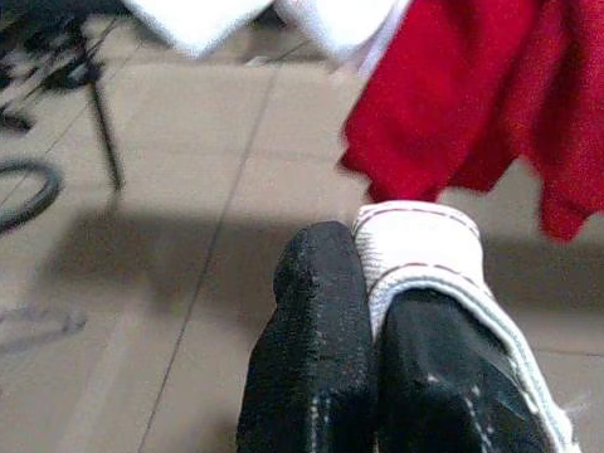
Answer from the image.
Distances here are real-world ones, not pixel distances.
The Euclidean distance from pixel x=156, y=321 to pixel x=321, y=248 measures 102.5 cm.
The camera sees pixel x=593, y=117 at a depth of 31.3 cm.
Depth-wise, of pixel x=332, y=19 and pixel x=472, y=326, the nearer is pixel x=472, y=326.
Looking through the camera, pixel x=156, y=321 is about 104.5 cm away.
